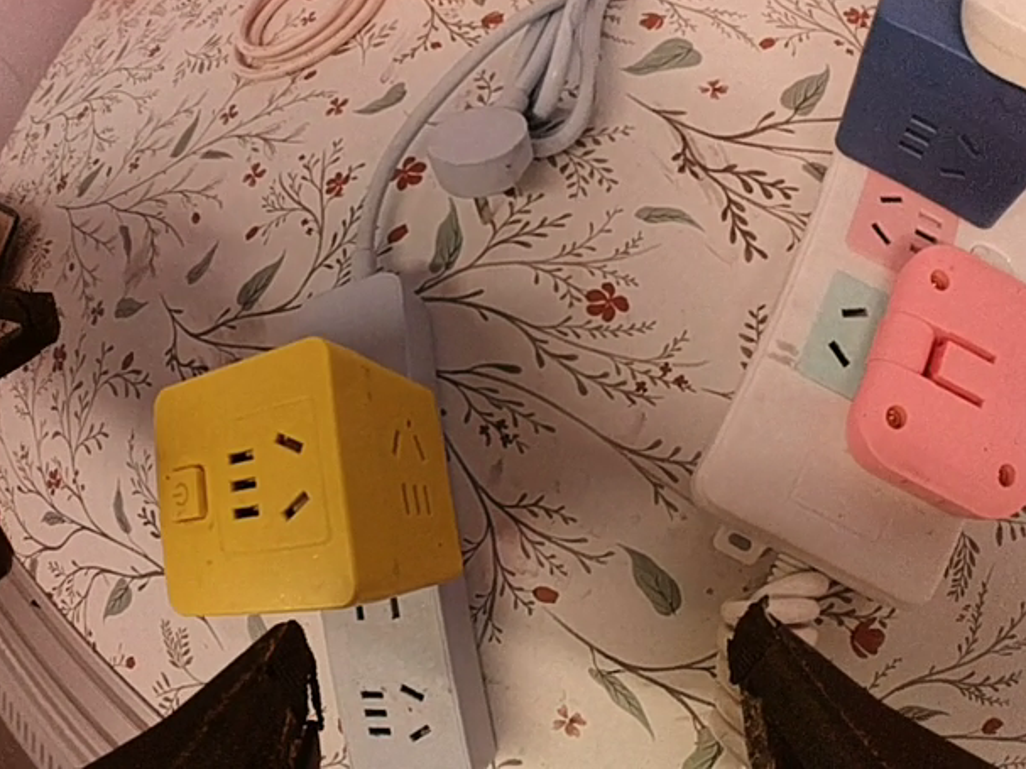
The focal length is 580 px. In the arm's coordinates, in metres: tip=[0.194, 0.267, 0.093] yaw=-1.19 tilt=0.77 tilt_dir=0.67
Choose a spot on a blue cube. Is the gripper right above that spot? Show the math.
Blue cube: at (930, 119)
Where the gripper would land: (594, 596)
Error right in the picture ≈ 0.110 m
Error up in the picture ≈ 0.115 m
Picture right, in the arm's axes = (cos(yaw), sin(yaw)) = (cos(-1.19), sin(-1.19)) = (0.372, -0.928)
Picture up, in the arm's axes = (-sin(yaw), cos(yaw)) = (0.928, 0.372)
Move = error right × picture right + error up × picture up = 0.110 × (0.372, -0.928) + 0.115 × (0.928, 0.372) = (0.148, -0.059) m
New position = tip + move = (0.194, 0.267) + (0.148, -0.059) = (0.342, 0.208) m
Distance to move = √(0.148² + (-0.059)²) = 0.159 m
Lined up (within 0.02 m)? 0.159 ≥ 0.02, so no
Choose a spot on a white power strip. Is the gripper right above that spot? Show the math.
White power strip: at (780, 477)
Where the gripper would land: (594, 596)
Error right in the picture ≈ 0.056 m
Error up in the picture ≈ 0.032 m
Picture right, in the arm's axes = (cos(yaw), sin(yaw)) = (cos(-1.19), sin(-1.19)) = (0.372, -0.928)
Picture up, in the arm's axes = (-sin(yaw), cos(yaw)) = (0.928, 0.372)
Move = error right × picture right + error up × picture up = 0.056 × (0.372, -0.928) + 0.032 × (0.928, 0.372) = (0.051, -0.040) m
New position = tip + move = (0.194, 0.267) + (0.051, -0.040) = (0.245, 0.227) m
Distance to move = √(0.051² + (-0.040)²) = 0.065 m
Lined up (within 0.02 m)? 0.065 ≥ 0.02, so no
